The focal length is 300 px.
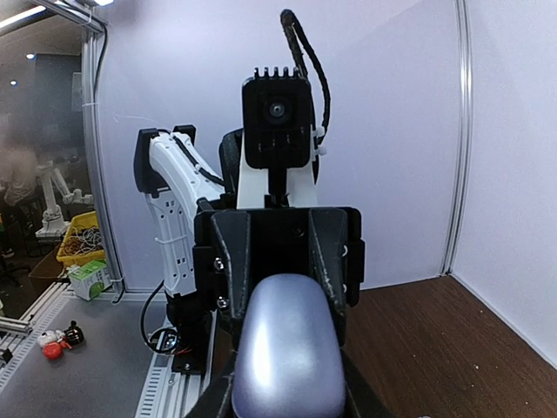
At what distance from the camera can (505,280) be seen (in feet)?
1.984

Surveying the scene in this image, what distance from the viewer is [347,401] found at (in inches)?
2.53

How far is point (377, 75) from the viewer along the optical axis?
674 millimetres

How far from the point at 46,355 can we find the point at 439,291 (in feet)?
3.325

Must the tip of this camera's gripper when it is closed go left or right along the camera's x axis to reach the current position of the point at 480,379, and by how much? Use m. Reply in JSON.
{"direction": "right", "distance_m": 0.388}

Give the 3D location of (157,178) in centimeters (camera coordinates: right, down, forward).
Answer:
(-20.7, -4.8, 46.0)

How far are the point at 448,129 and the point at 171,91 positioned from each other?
0.748 meters

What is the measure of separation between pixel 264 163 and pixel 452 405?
53.6 cm

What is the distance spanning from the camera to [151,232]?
71.6cm

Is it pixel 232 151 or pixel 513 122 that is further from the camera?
pixel 513 122

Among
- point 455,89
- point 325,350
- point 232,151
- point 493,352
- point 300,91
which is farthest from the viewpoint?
point 455,89

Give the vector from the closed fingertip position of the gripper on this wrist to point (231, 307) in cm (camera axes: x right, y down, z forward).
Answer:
(-1.9, -2.0, 0.4)

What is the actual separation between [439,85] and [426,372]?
0.719 meters

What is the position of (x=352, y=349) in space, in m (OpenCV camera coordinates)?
(0.147, 0.298, 0.558)

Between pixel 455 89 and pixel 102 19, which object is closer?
pixel 102 19

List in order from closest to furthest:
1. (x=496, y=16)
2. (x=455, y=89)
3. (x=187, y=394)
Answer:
(x=187, y=394), (x=496, y=16), (x=455, y=89)

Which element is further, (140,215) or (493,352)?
(140,215)

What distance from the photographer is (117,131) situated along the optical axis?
632 millimetres

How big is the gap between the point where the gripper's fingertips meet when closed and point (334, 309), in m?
0.026

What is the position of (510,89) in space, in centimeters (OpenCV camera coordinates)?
(57.1, -29.5, 54.5)

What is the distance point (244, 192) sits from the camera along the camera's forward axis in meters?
0.183

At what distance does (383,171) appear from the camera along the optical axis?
750 mm

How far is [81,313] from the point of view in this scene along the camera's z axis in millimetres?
634

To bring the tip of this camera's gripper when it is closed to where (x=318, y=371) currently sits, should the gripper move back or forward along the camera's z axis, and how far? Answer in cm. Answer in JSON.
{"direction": "back", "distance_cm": 3.4}

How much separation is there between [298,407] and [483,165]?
0.863 m

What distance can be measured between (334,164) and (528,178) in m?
0.496

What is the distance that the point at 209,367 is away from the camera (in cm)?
51.2
